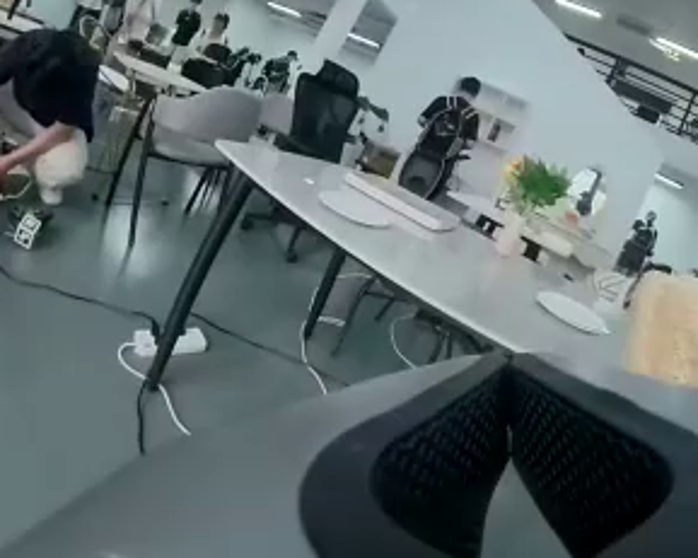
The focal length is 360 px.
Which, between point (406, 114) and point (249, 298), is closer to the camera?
point (249, 298)

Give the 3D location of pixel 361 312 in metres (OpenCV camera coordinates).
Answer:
(0.057, 0.168, 1.919)

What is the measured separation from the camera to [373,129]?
3.87m

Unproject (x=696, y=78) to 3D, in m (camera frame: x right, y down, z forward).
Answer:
(5.094, -2.886, 3.227)

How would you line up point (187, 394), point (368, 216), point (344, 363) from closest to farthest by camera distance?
1. point (368, 216)
2. point (187, 394)
3. point (344, 363)

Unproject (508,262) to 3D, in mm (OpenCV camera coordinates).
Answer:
(394, -31, 876)

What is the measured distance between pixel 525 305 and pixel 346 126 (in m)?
2.03

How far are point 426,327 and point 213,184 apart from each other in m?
1.59

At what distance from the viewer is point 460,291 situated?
1.871 ft

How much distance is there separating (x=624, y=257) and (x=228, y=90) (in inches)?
160.85

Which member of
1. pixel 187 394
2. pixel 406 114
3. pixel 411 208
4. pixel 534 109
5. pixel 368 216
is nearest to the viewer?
pixel 368 216

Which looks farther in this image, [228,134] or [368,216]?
[228,134]

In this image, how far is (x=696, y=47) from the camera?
9.866 ft

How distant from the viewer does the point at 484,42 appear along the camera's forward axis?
3.33 m

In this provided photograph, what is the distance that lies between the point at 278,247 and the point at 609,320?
1906 mm

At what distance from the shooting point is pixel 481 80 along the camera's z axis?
3.43 meters

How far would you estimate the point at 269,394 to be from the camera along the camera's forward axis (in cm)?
123.2

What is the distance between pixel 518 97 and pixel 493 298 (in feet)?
11.88

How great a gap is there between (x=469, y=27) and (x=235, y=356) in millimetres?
4053

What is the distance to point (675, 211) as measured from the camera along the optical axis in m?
3.58

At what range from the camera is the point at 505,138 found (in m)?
3.42

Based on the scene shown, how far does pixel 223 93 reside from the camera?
142.2cm

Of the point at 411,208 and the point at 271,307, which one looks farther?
the point at 271,307
